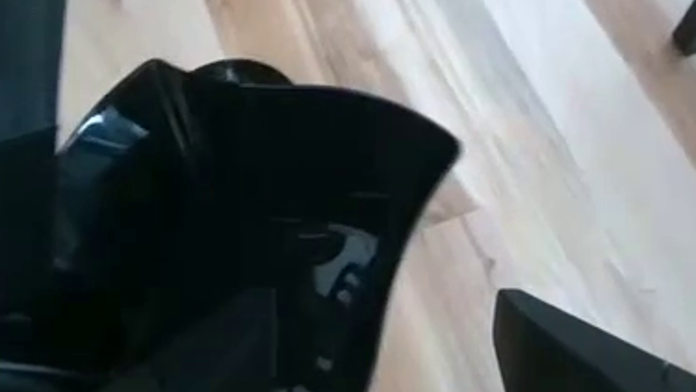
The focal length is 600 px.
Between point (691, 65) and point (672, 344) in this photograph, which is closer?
point (672, 344)

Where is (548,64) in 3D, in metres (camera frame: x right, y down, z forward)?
(0.092, -0.061, 0.283)

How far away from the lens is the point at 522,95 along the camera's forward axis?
0.277 meters

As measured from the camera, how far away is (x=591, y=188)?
25.6cm

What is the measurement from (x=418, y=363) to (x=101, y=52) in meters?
0.224

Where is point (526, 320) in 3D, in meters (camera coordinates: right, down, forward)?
(0.027, 0.019, 0.093)

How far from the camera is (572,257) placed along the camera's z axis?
0.245 metres

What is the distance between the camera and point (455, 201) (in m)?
0.259

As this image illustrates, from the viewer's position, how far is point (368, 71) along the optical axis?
291 millimetres

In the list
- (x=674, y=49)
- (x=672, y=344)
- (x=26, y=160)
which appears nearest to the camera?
(x=26, y=160)

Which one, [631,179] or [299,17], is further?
[299,17]

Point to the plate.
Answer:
(201, 207)

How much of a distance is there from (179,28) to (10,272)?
0.211 m

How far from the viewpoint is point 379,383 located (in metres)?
0.232

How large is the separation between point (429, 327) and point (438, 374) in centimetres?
1.8

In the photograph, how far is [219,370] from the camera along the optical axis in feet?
0.238

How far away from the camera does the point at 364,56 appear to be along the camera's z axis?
0.294 meters
